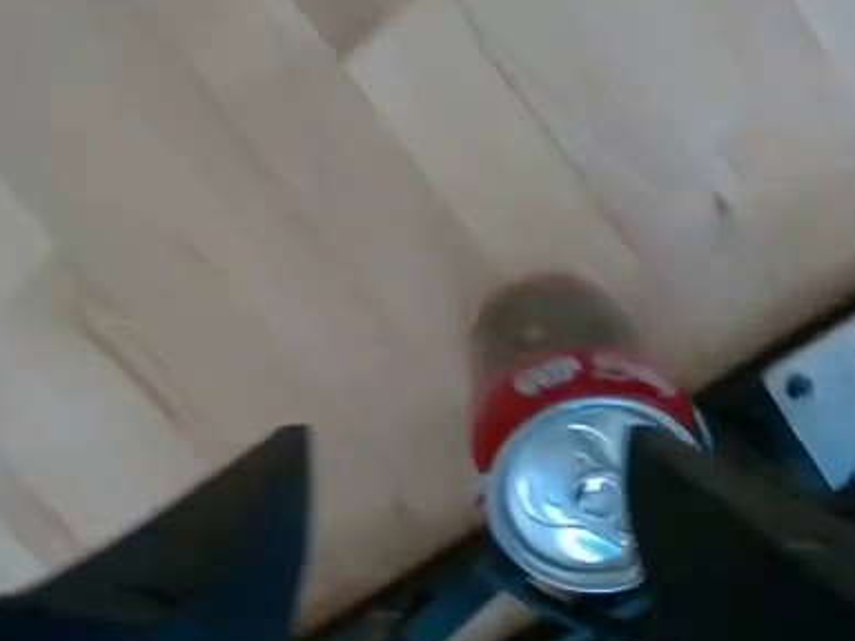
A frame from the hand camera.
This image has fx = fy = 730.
Please find the distance between the can and the gripper's fingertips. I need it in mm.

Looks like 77 mm.

